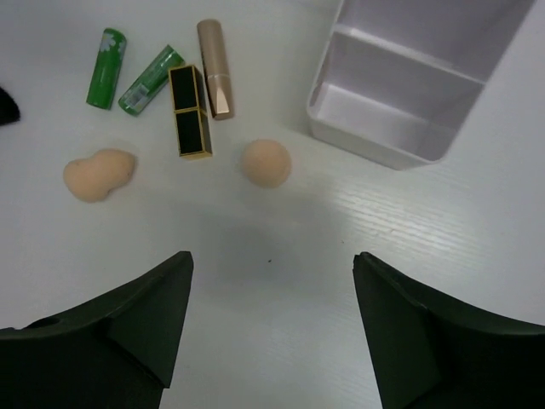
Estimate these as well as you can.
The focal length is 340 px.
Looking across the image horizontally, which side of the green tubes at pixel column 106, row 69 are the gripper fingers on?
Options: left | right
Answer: right
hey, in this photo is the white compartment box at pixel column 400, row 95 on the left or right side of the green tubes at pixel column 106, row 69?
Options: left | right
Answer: right
